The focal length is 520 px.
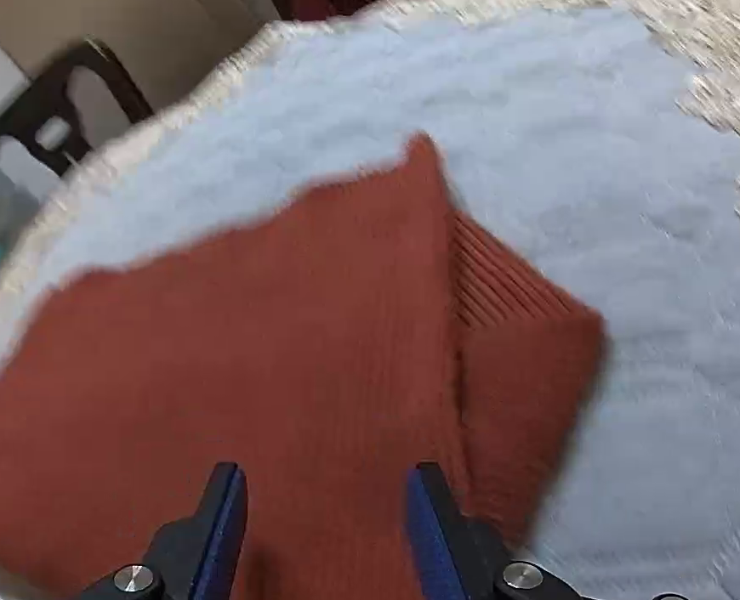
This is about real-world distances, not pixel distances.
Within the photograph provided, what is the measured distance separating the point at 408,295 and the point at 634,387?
3.00 inches

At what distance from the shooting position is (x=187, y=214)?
342 mm

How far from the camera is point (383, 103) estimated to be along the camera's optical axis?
0.316m

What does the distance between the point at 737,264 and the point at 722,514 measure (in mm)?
81

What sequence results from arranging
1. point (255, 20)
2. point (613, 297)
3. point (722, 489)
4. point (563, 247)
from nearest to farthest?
point (722, 489) < point (613, 297) < point (563, 247) < point (255, 20)

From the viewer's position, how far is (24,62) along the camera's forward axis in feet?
3.385

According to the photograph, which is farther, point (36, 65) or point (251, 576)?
point (36, 65)

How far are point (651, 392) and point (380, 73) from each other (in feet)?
0.971

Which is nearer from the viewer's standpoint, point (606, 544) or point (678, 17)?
point (606, 544)

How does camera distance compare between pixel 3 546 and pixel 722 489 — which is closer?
pixel 722 489

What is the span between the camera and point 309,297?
0.646ft

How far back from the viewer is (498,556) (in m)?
0.080

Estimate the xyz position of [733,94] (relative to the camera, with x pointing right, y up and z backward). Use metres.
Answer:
(0.167, 0.097, -0.184)

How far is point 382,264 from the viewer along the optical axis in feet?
0.618

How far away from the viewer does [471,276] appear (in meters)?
0.167

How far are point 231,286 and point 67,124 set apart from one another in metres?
0.802

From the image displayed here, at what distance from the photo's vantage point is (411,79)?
323mm

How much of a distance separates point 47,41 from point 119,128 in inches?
19.19

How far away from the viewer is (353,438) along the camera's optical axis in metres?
0.143

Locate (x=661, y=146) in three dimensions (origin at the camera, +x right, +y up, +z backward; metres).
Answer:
(0.121, 0.065, -0.187)

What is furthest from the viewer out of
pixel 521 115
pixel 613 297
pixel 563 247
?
pixel 521 115

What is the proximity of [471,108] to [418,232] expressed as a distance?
116 mm

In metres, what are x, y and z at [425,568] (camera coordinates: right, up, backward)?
(0.012, -0.051, -0.092)
